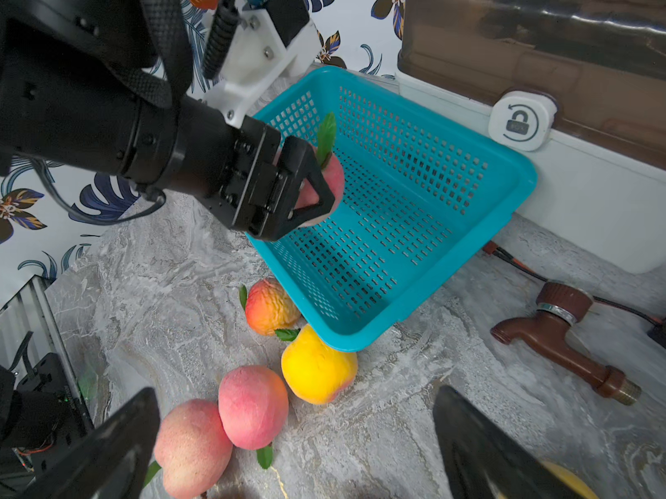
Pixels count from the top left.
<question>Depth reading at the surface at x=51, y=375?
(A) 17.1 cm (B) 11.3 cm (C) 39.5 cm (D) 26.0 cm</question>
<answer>C</answer>
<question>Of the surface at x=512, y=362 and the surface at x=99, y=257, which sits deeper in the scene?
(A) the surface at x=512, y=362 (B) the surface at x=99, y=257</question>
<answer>B</answer>
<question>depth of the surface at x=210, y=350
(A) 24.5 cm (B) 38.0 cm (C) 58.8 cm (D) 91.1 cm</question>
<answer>B</answer>
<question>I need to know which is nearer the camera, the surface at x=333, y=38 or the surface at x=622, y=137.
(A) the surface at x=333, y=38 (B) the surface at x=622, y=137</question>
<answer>B</answer>
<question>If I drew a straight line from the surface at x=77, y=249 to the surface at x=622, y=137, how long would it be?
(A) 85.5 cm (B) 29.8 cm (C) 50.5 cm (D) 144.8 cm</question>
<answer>A</answer>
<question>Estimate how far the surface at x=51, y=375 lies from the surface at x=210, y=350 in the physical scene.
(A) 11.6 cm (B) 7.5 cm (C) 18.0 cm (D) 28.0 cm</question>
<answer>D</answer>
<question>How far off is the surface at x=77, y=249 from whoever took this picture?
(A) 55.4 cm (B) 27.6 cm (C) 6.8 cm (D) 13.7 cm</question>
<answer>A</answer>
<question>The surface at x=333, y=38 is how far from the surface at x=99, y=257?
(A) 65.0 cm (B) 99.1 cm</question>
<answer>A</answer>
